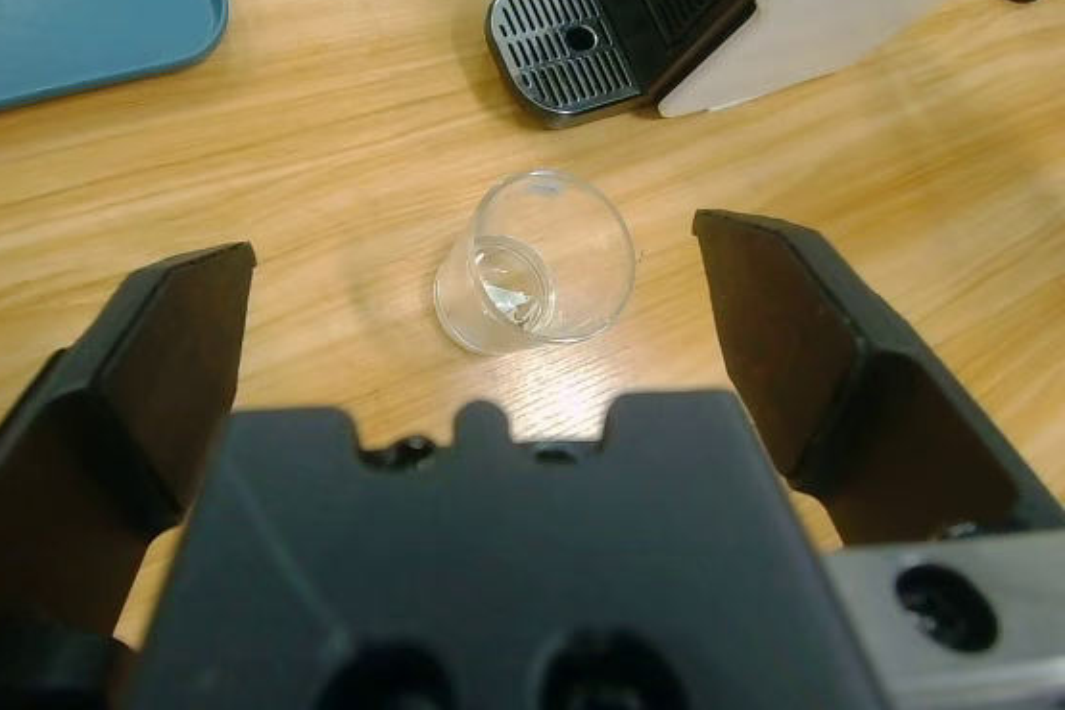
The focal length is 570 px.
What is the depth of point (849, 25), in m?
0.313
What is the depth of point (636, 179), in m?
0.342
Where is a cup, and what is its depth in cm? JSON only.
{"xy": [538, 273], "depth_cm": 31.0}
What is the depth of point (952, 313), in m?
0.386
